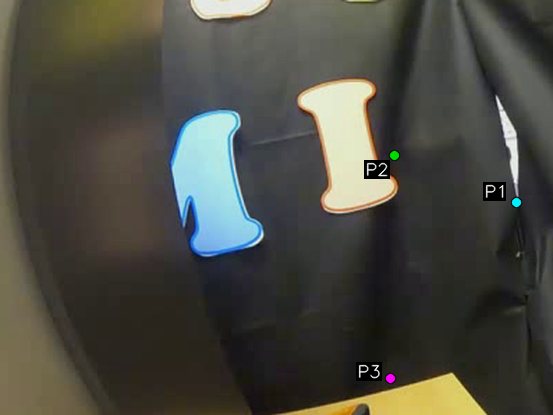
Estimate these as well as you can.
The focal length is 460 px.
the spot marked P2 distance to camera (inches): 37
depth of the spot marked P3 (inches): 37
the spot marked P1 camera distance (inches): 33
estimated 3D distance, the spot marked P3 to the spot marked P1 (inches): 21
